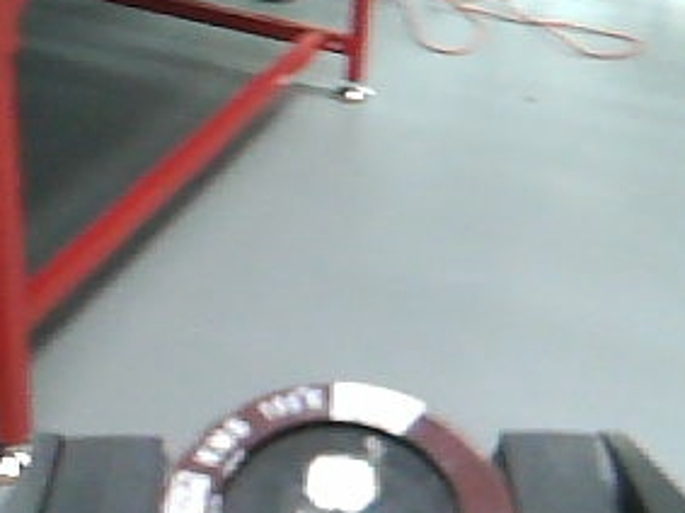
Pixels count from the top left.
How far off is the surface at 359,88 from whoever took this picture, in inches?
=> ~108.0 inches
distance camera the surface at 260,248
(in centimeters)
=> ~217.1 centimeters
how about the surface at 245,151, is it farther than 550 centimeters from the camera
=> Nope
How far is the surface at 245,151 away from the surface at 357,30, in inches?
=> ~17.8 inches
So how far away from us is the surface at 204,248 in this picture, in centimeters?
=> ~215.4 centimeters
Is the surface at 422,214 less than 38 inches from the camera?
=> Nope
